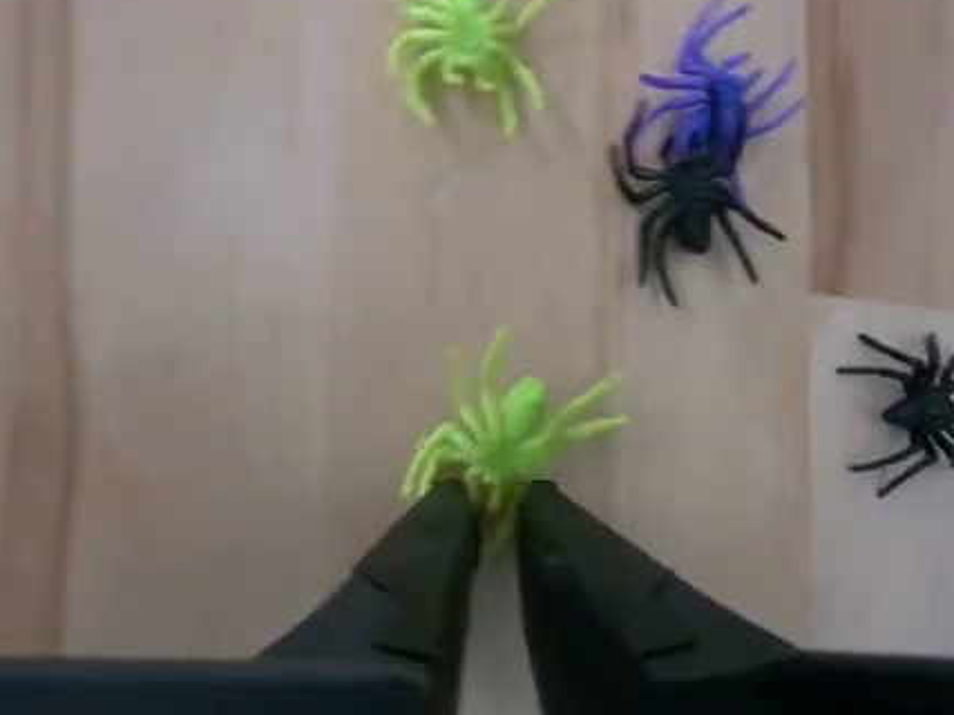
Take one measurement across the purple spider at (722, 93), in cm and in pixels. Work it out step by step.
Actual size ≈ 2.2 cm
Edge pixels: (679, 54), (766, 133)
Size in pixels = √((766 − 679)² + (133 − 54)²) = 118 px
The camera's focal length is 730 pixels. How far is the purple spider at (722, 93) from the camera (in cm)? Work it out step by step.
Depth = focal length × actual size / size in pixels = 730 × 2.2 / 118 = 13.6 cm
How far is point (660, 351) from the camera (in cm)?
12.2
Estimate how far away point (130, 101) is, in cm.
9.9
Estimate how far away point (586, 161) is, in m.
0.120
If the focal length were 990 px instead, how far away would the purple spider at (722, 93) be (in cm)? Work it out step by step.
Depth = focal length × actual size / size in pixels = 990 × 2.2 / 118 = 18.5 cm
